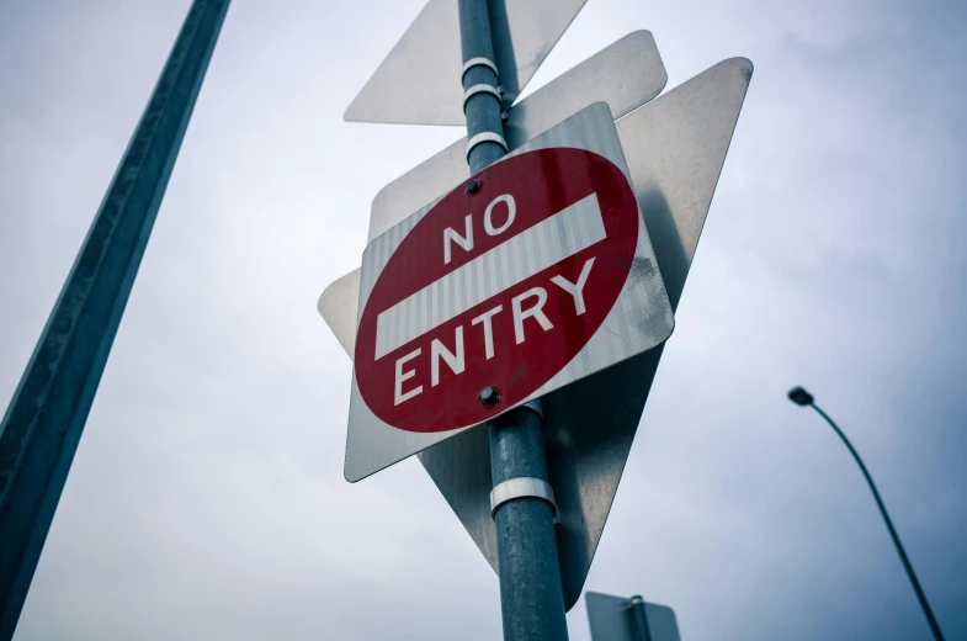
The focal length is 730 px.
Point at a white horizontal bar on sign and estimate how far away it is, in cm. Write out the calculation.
Location: (492, 273)
Edge pixels: (376, 339), (600, 211)
Apparent span = √((600 - 376)² + (339 - 211)²) = 258 px
Physical span ≈ 38.1 cm
Distance from the camera = focal length × physical span / apparent span = 730 × 38.1 / 258 = 107.8 cm
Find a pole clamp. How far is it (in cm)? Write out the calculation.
Location: (522, 492)
Edge pixels: (490, 492), (553, 493)
Apparent span = √((553 - 490)² + (493 - 492)²) = 63 px
Physical span ≈ 7.3 cm
Distance from the camera = focal length × physical span / apparent span = 730 × 7.3 / 63 = 84.6 cm
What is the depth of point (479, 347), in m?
0.99
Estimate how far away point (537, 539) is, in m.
0.81
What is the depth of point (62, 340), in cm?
82.8
